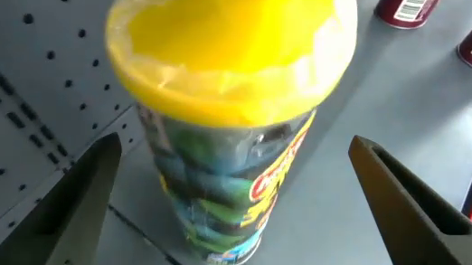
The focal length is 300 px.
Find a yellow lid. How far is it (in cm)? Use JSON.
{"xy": [230, 57], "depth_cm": 7.3}
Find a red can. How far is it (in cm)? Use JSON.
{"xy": [405, 7], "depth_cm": 38.1}
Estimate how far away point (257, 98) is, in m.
0.074
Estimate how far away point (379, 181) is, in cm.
10.3
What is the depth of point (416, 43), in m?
0.390
